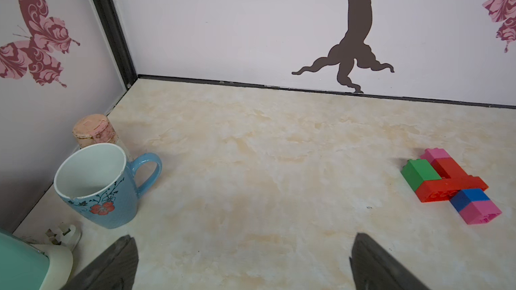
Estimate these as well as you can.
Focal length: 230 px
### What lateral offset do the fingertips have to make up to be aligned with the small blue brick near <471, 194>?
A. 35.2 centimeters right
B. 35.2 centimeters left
A

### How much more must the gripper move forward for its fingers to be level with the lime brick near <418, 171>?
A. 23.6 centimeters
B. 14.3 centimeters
A

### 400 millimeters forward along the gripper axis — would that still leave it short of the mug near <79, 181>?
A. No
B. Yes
A

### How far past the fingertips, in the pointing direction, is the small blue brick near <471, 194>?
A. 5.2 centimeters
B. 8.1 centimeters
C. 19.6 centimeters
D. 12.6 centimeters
C

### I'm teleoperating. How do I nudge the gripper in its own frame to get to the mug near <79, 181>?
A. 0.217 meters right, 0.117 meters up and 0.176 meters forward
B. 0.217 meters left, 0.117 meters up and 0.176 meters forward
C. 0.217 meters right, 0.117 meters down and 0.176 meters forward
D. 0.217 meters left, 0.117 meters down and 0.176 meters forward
D

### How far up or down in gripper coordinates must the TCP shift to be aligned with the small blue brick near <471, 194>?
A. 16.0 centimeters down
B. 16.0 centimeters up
A

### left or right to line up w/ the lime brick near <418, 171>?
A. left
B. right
B

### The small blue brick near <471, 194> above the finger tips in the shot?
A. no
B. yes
B

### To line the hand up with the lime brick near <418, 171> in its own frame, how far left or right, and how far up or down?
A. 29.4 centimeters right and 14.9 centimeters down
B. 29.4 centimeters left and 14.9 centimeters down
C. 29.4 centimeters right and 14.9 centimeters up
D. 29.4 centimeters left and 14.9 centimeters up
A

